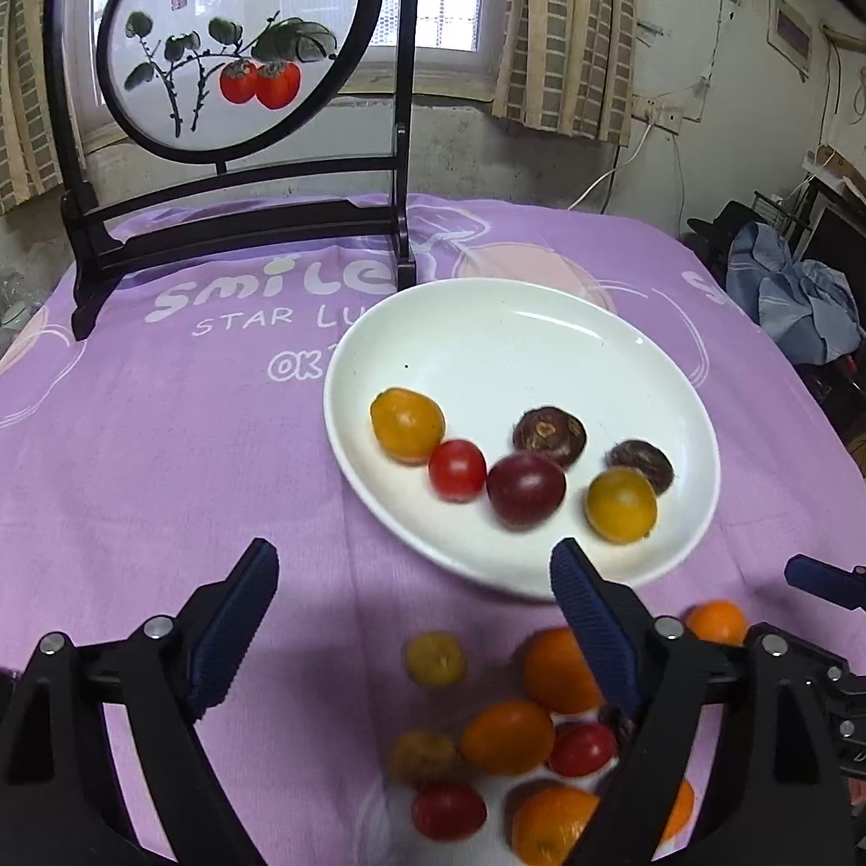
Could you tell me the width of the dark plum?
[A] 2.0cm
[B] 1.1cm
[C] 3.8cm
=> C
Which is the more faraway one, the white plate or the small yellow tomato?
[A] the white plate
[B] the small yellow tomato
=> A
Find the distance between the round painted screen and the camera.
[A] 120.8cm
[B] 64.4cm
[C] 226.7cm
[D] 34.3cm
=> D
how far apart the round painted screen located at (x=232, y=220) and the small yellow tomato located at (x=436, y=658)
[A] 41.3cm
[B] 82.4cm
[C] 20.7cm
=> A
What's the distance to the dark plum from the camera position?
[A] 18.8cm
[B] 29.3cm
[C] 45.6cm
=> A
